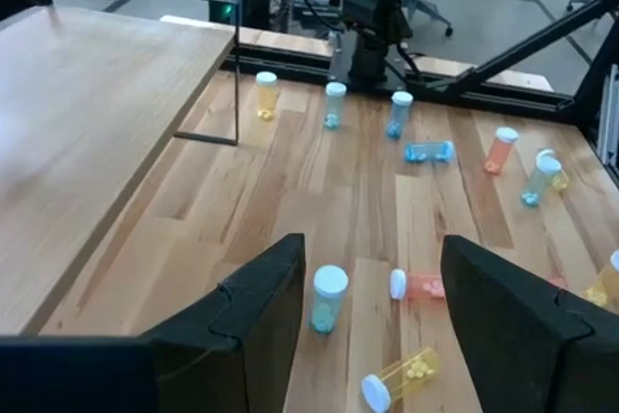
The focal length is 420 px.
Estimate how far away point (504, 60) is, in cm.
64.3
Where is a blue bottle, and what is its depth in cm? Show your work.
Location: (402, 98)
Opposite edges: (394, 139), (404, 91)
Span in the image = sqrt((404 - 394)**2 + (139 - 91)**2) = 49 px
True span ~ 6.7 cm
Distance from the camera = focal length * true span / span in the image = 420 * 6.7 / 49 = 57.4 cm
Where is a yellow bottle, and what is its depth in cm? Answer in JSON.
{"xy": [387, 386], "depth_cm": 33.1}
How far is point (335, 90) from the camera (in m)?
0.563
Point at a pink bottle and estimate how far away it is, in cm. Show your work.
Location: (506, 133)
Opposite edges: (488, 170), (510, 127)
Span in the image = sqrt((510 - 488)**2 + (170 - 127)**2) = 48 px
True span ~ 6.3 cm
Distance from the camera = focal length * true span / span in the image = 420 * 6.3 / 48 = 55.1 cm
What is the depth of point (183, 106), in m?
0.332
